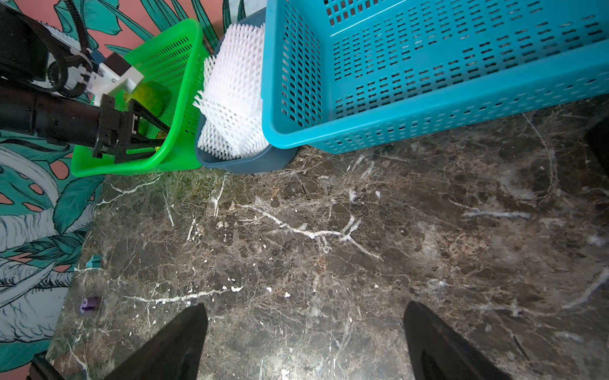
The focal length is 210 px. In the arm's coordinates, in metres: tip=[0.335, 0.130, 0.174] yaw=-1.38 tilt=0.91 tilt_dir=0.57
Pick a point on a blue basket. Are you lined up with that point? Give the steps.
Blue basket: at (377, 72)
Going straight down, the gripper lands at: (368, 296)
Error right in the image ≈ 0.042 m
Error up in the image ≈ 0.262 m
Image right, in the arm's axes = (cos(yaw), sin(yaw)) = (cos(-1.38), sin(-1.38)) = (0.190, -0.982)
Image up, in the arm's axes = (-sin(yaw), cos(yaw)) = (0.982, 0.190)
Move = error right × image right + error up × image up = 0.042 × (0.190, -0.982) + 0.262 × (0.982, 0.190) = (0.265, 0.009) m
New position = tip + move = (0.335, 0.130) + (0.265, 0.009) = (0.600, 0.139) m
Distance to move = √(0.265² + 0.009²) = 0.265 m
Lined up (within 0.02 m)? 0.265 ≥ 0.02, so no
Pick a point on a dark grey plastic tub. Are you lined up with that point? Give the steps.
Dark grey plastic tub: at (273, 159)
Going straight down, the gripper lands at: (368, 296)
Error right in the image ≈ -0.101 m
Error up in the image ≈ 0.159 m
Image right, in the arm's axes = (cos(yaw), sin(yaw)) = (cos(-1.38), sin(-1.38)) = (0.190, -0.982)
Image up, in the arm's axes = (-sin(yaw), cos(yaw)) = (0.982, 0.190)
Move = error right × image right + error up × image up = -0.101 × (0.190, -0.982) + 0.159 × (0.982, 0.190) = (0.137, 0.129) m
New position = tip + move = (0.335, 0.130) + (0.137, 0.129) = (0.472, 0.259) m
Distance to move = √(0.137² + 0.129²) = 0.188 m
Lined up (within 0.02 m)? 0.188 ≥ 0.02, so no
